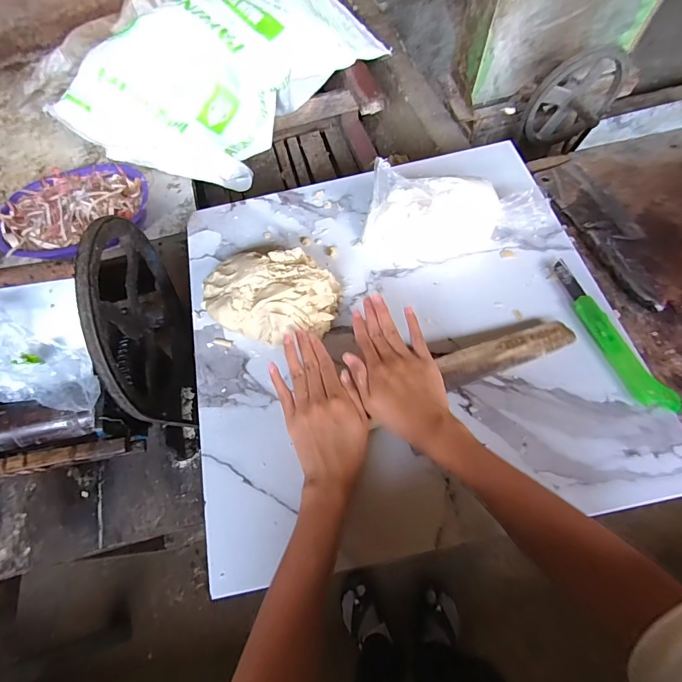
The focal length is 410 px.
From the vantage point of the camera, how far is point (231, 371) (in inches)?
19.21

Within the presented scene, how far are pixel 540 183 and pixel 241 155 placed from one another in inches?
23.49

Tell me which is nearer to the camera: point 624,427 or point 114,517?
point 624,427

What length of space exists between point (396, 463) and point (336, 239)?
303 millimetres

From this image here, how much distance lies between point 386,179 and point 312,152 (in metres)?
0.787

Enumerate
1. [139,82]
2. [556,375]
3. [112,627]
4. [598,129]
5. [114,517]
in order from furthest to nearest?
[598,129] → [112,627] → [139,82] → [114,517] → [556,375]

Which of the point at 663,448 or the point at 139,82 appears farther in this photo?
the point at 139,82

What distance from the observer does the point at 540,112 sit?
2.812 ft

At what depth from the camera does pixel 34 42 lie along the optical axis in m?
1.112

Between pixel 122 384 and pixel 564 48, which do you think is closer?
pixel 122 384

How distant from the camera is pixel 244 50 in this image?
819 millimetres

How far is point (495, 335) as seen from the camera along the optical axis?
1.583 feet

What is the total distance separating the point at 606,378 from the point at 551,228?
206mm

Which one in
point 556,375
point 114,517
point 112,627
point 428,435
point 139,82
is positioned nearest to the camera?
point 428,435

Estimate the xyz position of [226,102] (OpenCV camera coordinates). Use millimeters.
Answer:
(-253, -521, 865)

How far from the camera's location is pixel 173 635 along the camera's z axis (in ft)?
3.631

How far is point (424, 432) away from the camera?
1.246 ft

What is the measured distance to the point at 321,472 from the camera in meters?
0.380

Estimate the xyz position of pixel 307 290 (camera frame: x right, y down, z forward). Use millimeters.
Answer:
(-40, -58, 469)

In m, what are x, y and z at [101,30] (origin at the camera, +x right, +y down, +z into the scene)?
(-0.650, -0.840, 1.046)

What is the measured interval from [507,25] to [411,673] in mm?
1409

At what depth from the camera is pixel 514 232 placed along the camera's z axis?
538mm

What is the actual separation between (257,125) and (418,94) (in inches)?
16.05
